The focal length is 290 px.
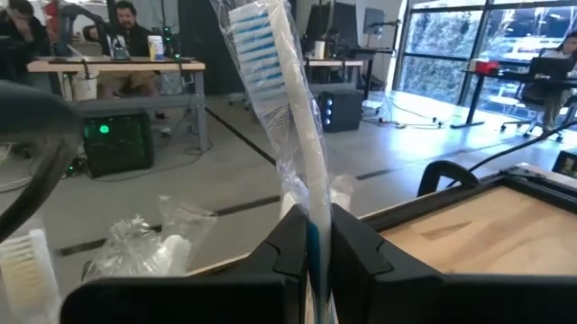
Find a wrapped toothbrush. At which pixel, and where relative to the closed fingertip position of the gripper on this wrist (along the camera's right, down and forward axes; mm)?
[280, 100], offset (-13, -39, -19)

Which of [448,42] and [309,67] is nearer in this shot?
[309,67]

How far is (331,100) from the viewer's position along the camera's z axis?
11.439ft

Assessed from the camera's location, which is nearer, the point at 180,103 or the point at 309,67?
the point at 180,103

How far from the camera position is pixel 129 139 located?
2.447m

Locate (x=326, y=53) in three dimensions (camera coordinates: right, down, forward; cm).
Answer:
(44.5, -135.9, 355.2)

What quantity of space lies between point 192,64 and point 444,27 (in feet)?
13.053

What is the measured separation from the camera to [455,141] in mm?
3475

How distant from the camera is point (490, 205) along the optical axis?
505 millimetres

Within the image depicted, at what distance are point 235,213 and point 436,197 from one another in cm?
162.9

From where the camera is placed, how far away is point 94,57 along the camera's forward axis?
258.2 cm

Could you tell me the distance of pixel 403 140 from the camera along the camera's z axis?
344.3 cm

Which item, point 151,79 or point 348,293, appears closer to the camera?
point 348,293

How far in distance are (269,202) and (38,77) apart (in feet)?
6.978

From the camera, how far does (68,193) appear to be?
2.125 metres

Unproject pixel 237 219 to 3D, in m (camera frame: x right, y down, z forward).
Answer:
(-0.346, 0.357, 1.916)

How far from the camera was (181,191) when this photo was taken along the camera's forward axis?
2228mm

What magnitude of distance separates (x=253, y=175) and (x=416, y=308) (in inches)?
98.78
